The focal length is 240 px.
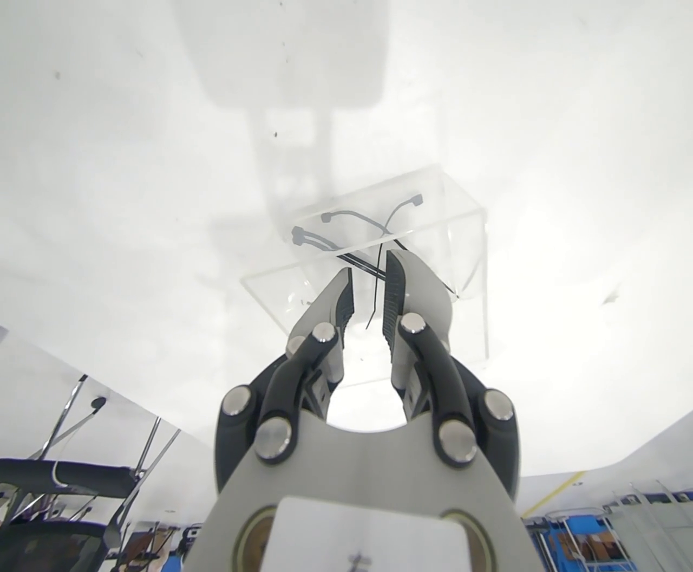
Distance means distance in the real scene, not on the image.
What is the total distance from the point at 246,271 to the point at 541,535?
19.293 feet

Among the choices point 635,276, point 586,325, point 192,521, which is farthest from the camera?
point 192,521

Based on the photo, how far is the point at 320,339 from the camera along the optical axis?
0.269 feet

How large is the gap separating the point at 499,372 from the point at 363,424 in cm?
16.7

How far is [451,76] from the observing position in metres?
0.091

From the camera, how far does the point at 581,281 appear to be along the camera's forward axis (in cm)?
15.7

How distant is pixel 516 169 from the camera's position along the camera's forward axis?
11.3cm

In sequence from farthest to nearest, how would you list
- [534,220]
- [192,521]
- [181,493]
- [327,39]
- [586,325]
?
[192,521], [181,493], [586,325], [534,220], [327,39]

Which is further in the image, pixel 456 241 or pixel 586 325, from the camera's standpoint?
pixel 586 325

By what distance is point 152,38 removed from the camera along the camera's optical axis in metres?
0.082

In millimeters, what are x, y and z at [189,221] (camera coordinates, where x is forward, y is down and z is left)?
(122, -23, 90)

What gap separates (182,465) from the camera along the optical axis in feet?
7.078

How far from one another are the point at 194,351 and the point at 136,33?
0.611 ft

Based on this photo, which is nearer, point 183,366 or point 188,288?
point 188,288

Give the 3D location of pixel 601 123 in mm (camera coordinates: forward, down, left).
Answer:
(103, -61, -100)

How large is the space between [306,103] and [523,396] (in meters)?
0.315

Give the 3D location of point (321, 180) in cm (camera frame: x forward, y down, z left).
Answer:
(11.3, -4.1, 2.1)

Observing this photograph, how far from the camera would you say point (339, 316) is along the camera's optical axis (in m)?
0.099

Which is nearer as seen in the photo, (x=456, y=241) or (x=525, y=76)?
(x=525, y=76)

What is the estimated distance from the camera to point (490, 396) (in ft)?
0.227

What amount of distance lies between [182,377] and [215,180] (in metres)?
0.189

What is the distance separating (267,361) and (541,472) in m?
0.527

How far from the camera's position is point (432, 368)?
73 mm
